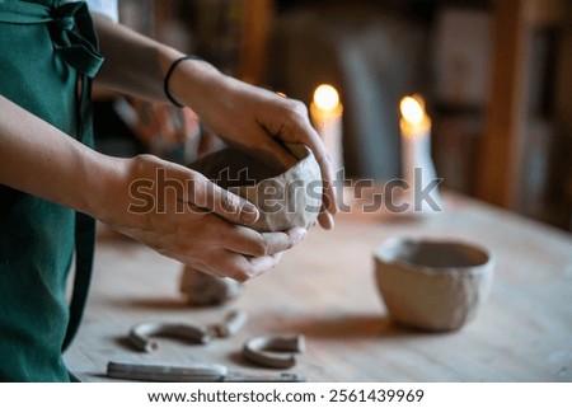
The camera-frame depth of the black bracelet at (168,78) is 1292 mm.
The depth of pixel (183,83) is 1290 mm.
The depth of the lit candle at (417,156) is 1918 mm.
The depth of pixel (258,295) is 1495 mm.
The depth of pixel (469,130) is 2533 mm.
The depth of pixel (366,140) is 2531 mm.
